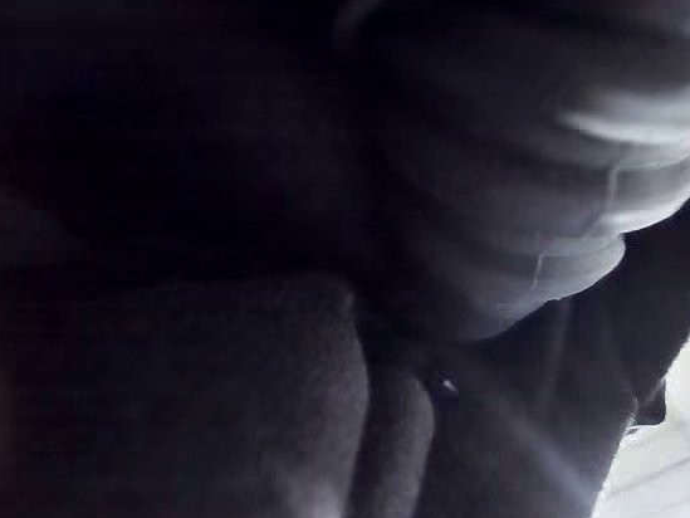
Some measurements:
### How far apart are the spot at pixel (275, 366) and the spot at pixel (136, 499) in real space, point to point (centimeters)? A rough figure will do.
3 centimeters.

### What is the distance between the camera and the spot at pixel (348, 35) (centimeters)? A rough figure will do.
7 centimeters.

### Work out how far the spot at pixel (204, 392) is from the camera's viewpoint. Use centimeters. A rough figure will do.
6 centimeters.

### What distance is the spot at pixel (531, 76) from the camera at (centimeters)? A rough figure will do.
7 centimeters.

### At what distance from the camera does the spot at pixel (200, 400) appear (centimeters)? A rough figure will do.
6 centimeters.

